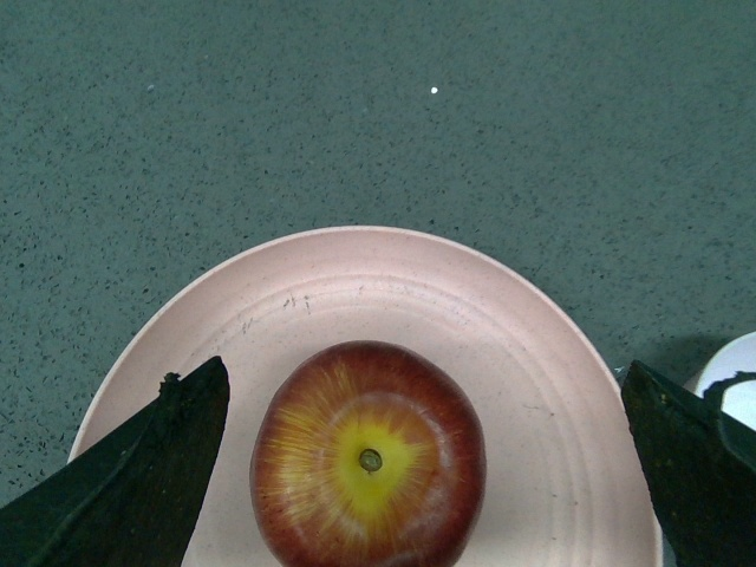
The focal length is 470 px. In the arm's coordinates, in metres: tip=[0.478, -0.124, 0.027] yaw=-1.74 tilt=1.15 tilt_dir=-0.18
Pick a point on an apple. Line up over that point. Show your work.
Apple: pixel (369, 467)
Where the gripper would land: (404, 441)
Offset right in the picture ≈ -0.011 m
Offset up in the picture ≈ -0.007 m
Picture right, in the arm's axes = (cos(yaw), sin(yaw)) = (cos(-1.74), sin(-1.74)) = (-0.168, -0.986)
Picture up, in the arm's axes = (-sin(yaw), cos(yaw)) = (0.986, -0.168)
Move = offset right · picture right + offset up · picture up = -0.011 · (-0.168, -0.986) + (-0.007) · (0.986, -0.168) = (-0.005, 0.012) m
New position = tip + move = (0.478, -0.124) + (-0.005, 0.012) = (0.473, -0.112) m
Distance to move = √((-0.005)² + 0.012²) = 0.013 m
Lined up before moving (within 0.02 m)? 0.013 < 0.02, so yes
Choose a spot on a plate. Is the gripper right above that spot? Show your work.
Plate: pixel (568, 502)
Where the gripper would land: (404, 441)
Offset right in the picture ≈ 0.076 m
Offset up in the picture ≈ -0.001 m
Picture right, in the arm's axes = (cos(yaw), sin(yaw)) = (cos(-1.74), sin(-1.74)) = (-0.168, -0.986)
Picture up, in the arm's axes = (-sin(yaw), cos(yaw)) = (0.986, -0.168)
Move = offset right · picture right + offset up · picture up = 0.076 · (-0.168, -0.986) + (-0.001) · (0.986, -0.168) = (-0.014, -0.075) m
New position = tip + move = (0.478, -0.124) + (-0.014, -0.075) = (0.464, -0.199) m
Distance to move = √((-0.014)² + (-0.075)²) = 0.076 m
Lined up (within 0.02 m)? 0.076 ≥ 0.02, so no
